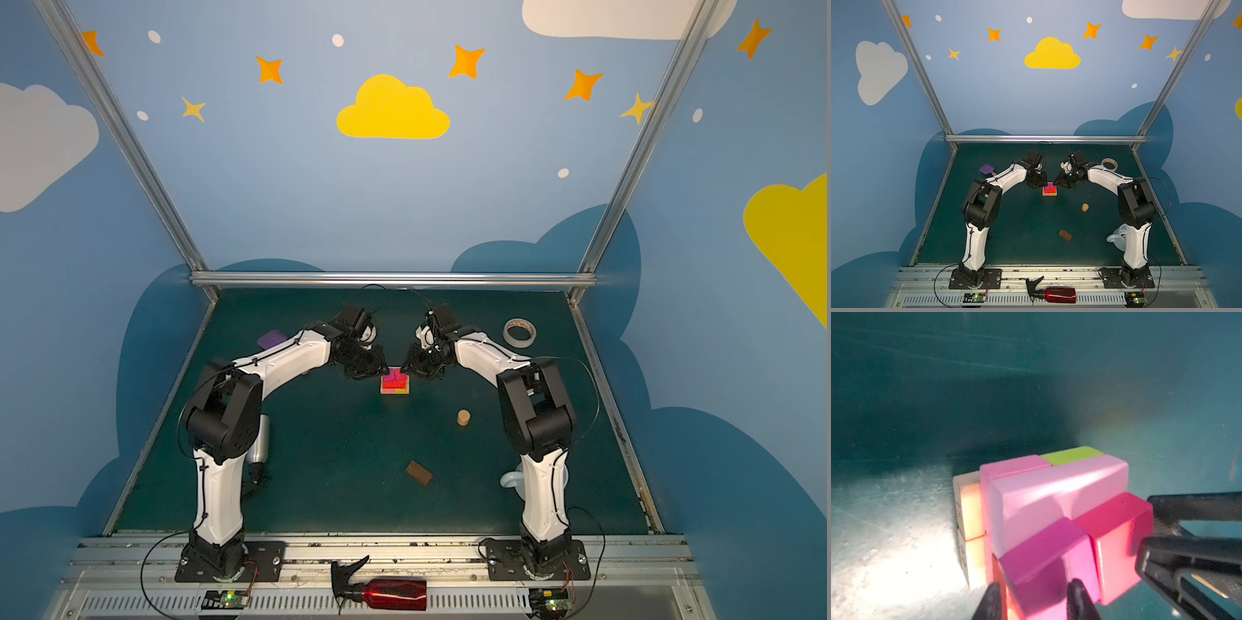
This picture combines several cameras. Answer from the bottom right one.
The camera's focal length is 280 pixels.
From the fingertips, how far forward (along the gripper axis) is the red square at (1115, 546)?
About 1.8 centimeters.

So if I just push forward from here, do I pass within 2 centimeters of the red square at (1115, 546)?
No.

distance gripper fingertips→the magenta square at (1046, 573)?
About 0.7 centimeters.

